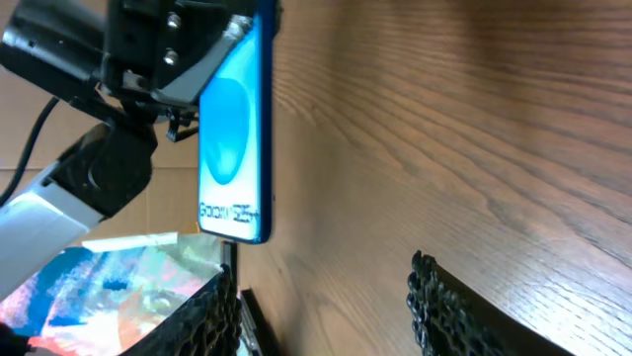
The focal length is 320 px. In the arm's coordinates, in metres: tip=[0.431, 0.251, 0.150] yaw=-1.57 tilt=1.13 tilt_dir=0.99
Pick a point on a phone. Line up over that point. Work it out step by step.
Phone: at (235, 99)
Spot straight below the gripper: (568, 255)
Error right in the picture ~ -0.064 m
Error up in the picture ~ 0.077 m
Picture right, in the arm's axes = (cos(yaw), sin(yaw)) = (cos(-1.57), sin(-1.57)) = (0.001, -1.000)
Picture up, in the arm's axes = (-sin(yaw), cos(yaw)) = (1.000, 0.001)
Move = error right * picture right + error up * picture up = -0.064 * (0.001, -1.000) + 0.077 * (1.000, 0.001) = (0.077, 0.064) m
Target = tip + move = (0.431, 0.251) + (0.077, 0.064) = (0.508, 0.315) m
Length of the move = sqrt(0.077**2 + 0.064**2) = 0.100 m
Lined up before the move (within 0.02 m)? 0.100 >= 0.02, so no
